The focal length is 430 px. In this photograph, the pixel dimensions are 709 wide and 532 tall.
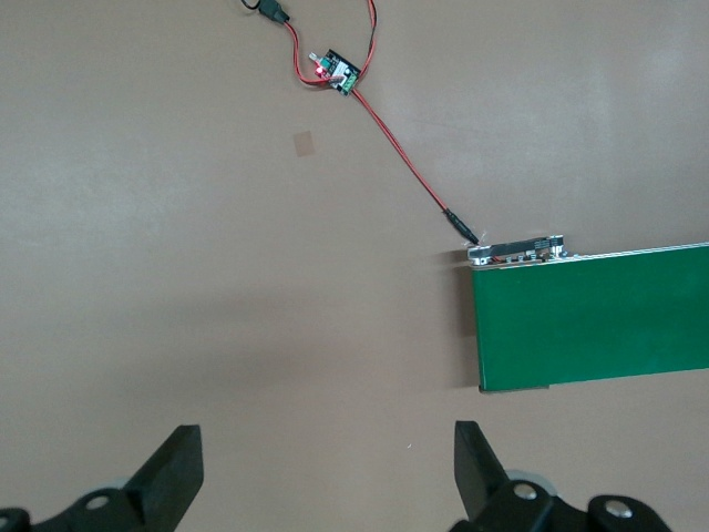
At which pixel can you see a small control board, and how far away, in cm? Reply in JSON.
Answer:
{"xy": [335, 74], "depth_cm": 52.7}

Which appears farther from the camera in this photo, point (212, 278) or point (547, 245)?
point (212, 278)

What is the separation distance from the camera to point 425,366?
1.926 feet

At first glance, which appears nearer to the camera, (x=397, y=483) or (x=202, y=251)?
(x=202, y=251)

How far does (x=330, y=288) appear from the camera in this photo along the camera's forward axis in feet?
1.890

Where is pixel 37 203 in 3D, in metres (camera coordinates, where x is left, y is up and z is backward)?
(0.433, 0.091, -0.574)

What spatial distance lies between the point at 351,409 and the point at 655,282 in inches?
16.15

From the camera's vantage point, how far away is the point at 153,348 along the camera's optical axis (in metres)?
0.596

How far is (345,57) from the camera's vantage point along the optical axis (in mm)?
534

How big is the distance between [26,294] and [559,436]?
77.0cm

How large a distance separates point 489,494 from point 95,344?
24.90 inches

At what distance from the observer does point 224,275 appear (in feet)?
1.898

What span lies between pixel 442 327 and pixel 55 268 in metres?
0.535

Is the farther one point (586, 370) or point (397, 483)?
point (397, 483)

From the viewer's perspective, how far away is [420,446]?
1.980 ft

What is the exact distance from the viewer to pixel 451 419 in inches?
23.48

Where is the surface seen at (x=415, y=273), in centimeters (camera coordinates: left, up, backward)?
(-7.7, -0.3, -57.0)

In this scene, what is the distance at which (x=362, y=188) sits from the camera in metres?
0.557

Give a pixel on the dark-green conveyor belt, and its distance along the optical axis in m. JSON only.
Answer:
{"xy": [598, 316], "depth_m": 0.499}
